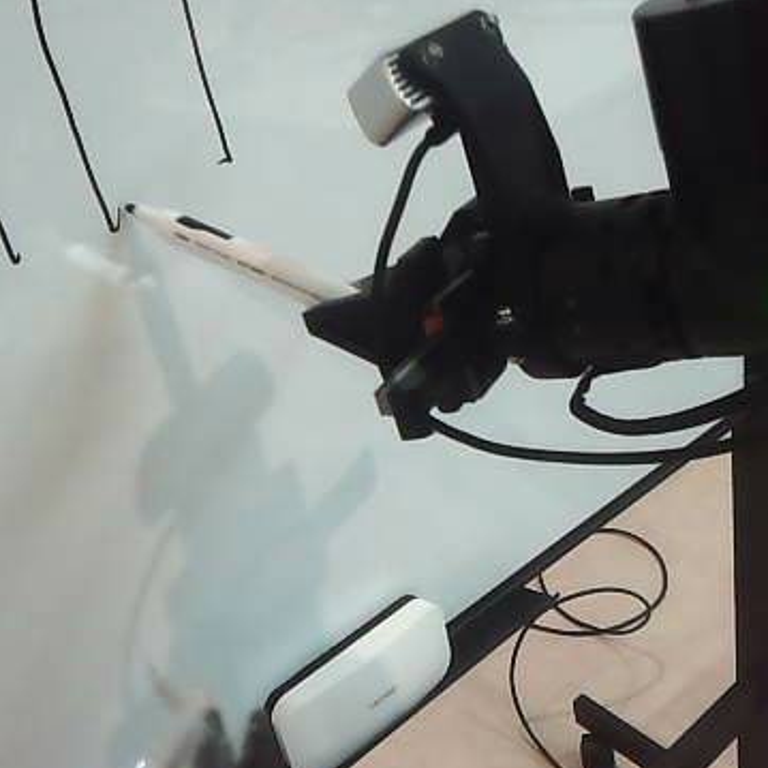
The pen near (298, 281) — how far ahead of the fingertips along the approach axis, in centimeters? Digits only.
30.2

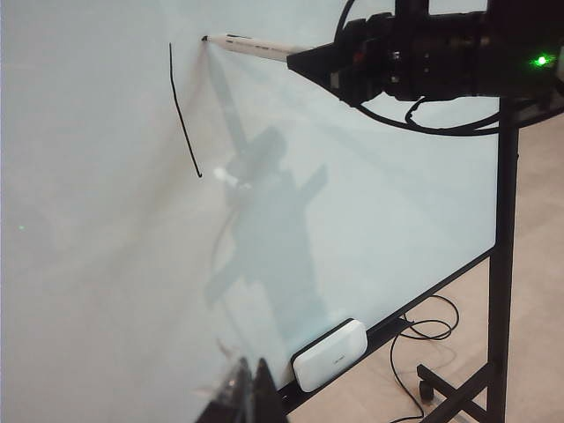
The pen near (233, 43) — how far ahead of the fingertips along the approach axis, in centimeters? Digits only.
37.0

